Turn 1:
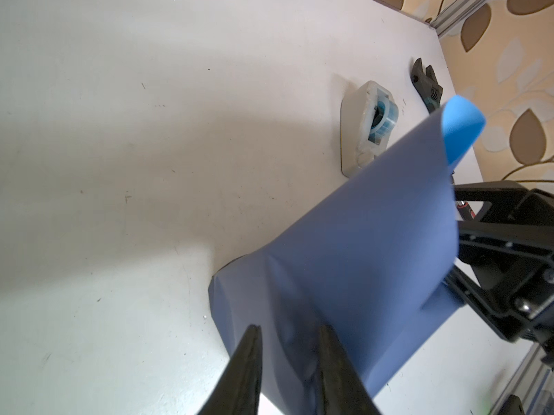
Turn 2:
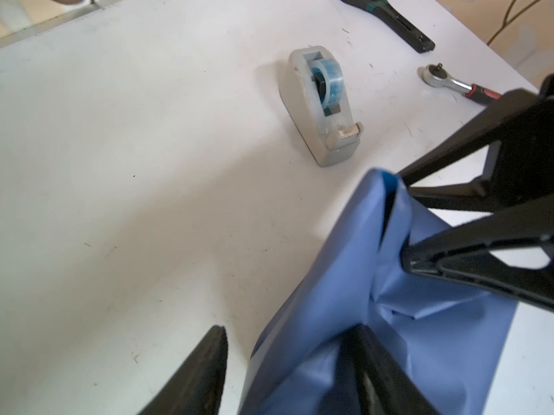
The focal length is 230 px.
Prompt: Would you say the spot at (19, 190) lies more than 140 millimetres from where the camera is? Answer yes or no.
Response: yes

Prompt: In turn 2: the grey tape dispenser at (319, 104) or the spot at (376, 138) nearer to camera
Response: the grey tape dispenser at (319, 104)

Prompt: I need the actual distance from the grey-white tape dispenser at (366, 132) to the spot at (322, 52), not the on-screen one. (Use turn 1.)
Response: 141 millimetres

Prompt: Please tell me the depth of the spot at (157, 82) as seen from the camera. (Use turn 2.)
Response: 272 millimetres

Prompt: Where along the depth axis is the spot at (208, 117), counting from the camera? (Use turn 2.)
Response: 268 millimetres

